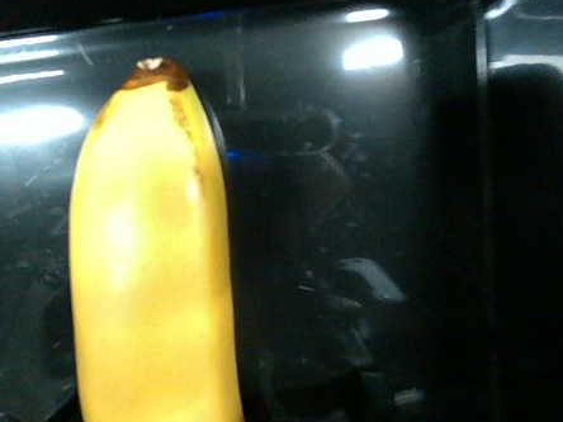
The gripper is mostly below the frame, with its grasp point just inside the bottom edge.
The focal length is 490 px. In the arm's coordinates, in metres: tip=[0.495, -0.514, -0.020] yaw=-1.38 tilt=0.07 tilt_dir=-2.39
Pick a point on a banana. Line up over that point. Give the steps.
Banana: pixel (150, 245)
Spot straight below the gripper: (236, 407)
Error right in the picture ≈ -0.015 m
Error up in the picture ≈ 0.066 m
Picture right, in the arm's axes = (cos(yaw), sin(yaw)) = (cos(-1.38), sin(-1.38)) = (0.190, -0.982)
Picture up, in the arm's axes = (-sin(yaw), cos(yaw)) = (0.982, 0.190)
Move = error right · picture right + error up · picture up = -0.015 · (0.190, -0.982) + 0.066 · (0.982, 0.190) = (0.062, 0.027) m
Target = tip + move = (0.495, -0.514) + (0.062, 0.027) = (0.557, -0.487) m
Length of the move = √(0.062² + 0.027²) = 0.068 m
Lined up already (within 0.02 m)? 0.068 ≥ 0.02, so no
